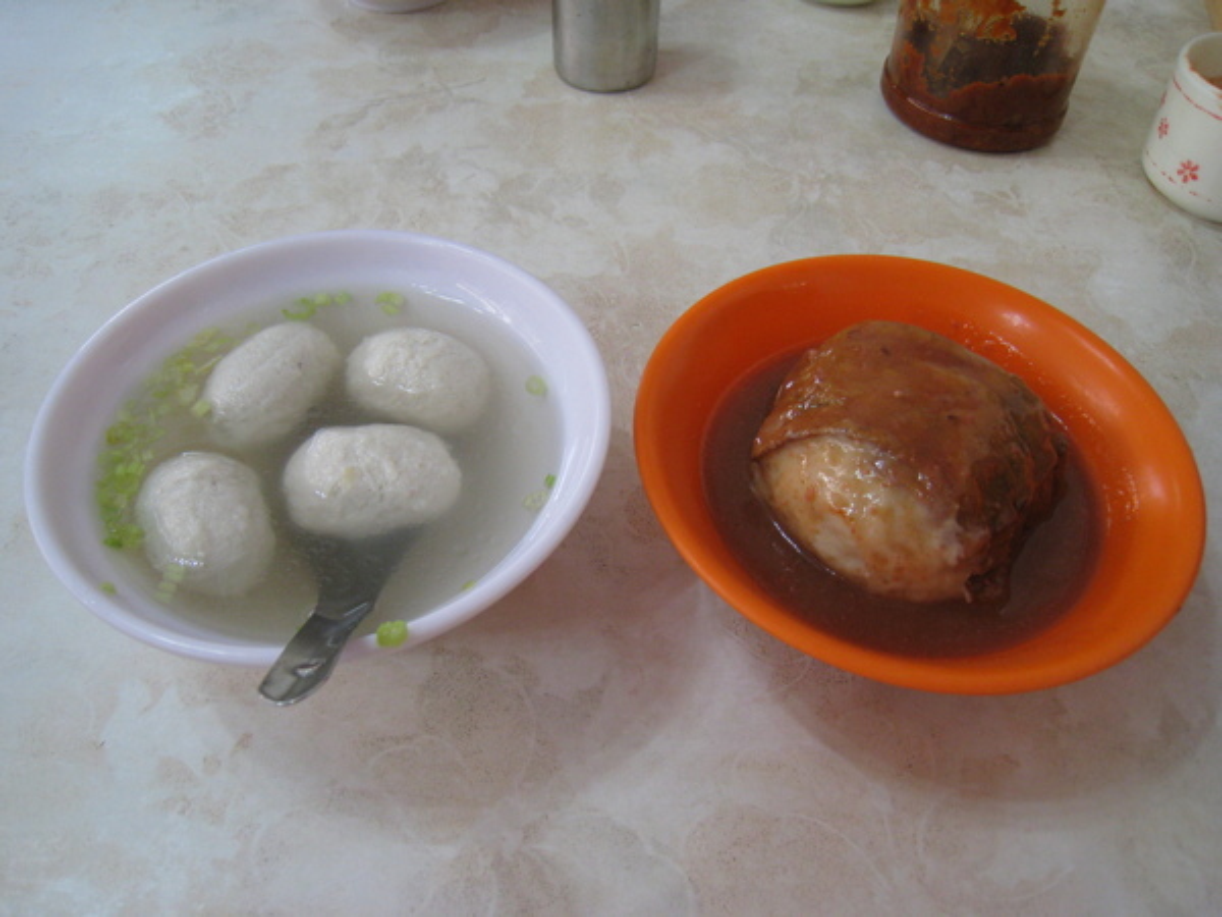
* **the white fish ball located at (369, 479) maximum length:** 4.4 cm
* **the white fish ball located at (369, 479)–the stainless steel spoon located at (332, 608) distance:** 3.5 cm
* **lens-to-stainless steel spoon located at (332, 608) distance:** 26.3 cm
